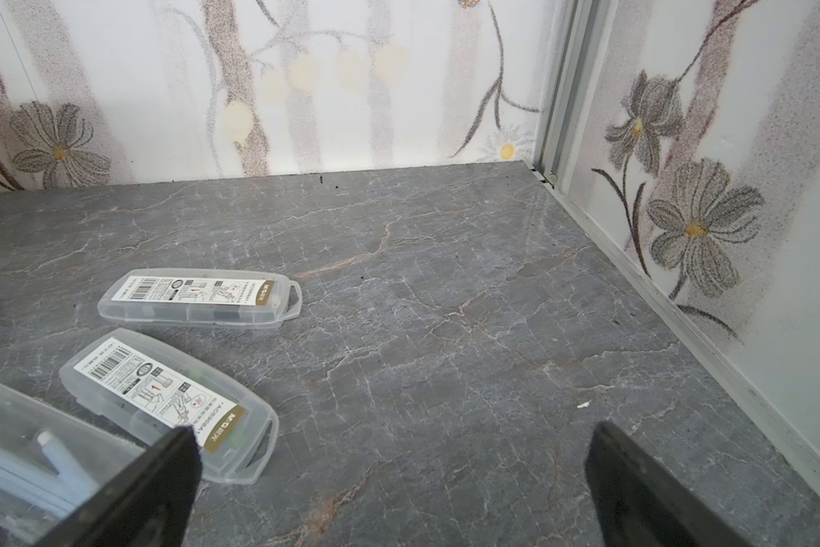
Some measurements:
In gripper coordinates, the offset from the fingertips to the pale blue compass at (17, 473) is 7.3 inches left, 4.0 inches down and 2.3 inches forward.
Depth-wise, along the approach, the barcode label at (167, 403) lies in front of the fingers by 3.5 inches.
The left/right gap between the gripper fingers and the barcode label at (167, 403) measures 4.8 inches left.
